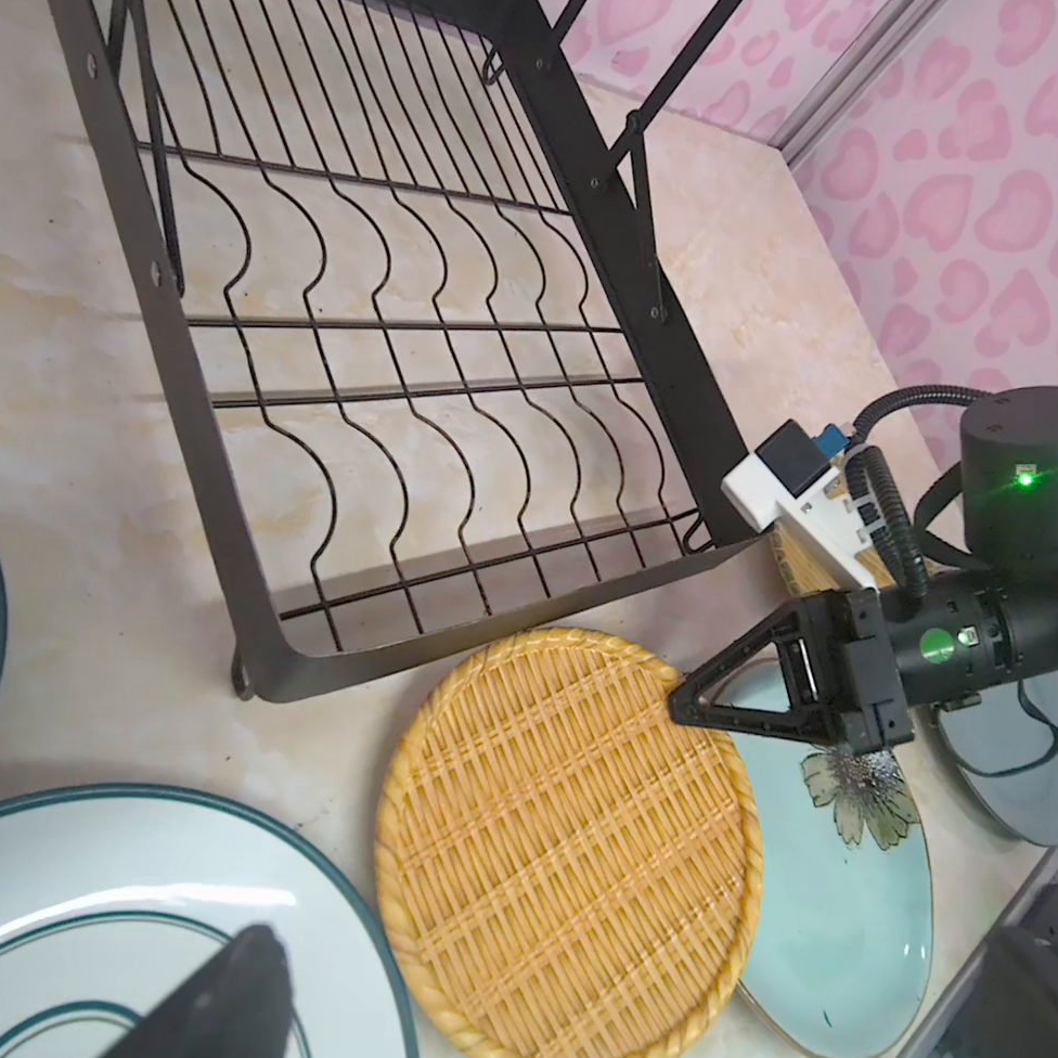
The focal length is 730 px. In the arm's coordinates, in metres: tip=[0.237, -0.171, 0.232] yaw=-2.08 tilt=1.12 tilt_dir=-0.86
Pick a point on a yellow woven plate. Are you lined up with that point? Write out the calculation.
Yellow woven plate: pixel (569, 860)
Where the gripper would land if it went straight down: (239, 1010)
Gap right in the image ≈ 0.118 m
Gap up in the image ≈ 0.053 m
Image right, in the arm's axes = (cos(yaw), sin(yaw)) = (cos(-2.08), sin(-2.08)) = (-0.487, -0.873)
Image up, in the arm's axes = (-sin(yaw), cos(yaw)) = (0.873, -0.487)
Move = gap right · image right + gap up · image up = 0.118 · (-0.487, -0.873) + 0.053 · (0.873, -0.487) = (-0.011, -0.129) m
Target = tip + move = (0.237, -0.171) + (-0.011, -0.129) = (0.226, -0.300) m
Distance to move = √((-0.011)² + (-0.129)²) = 0.129 m
Lined up (within 0.02 m)? 0.129 ≥ 0.02, so no
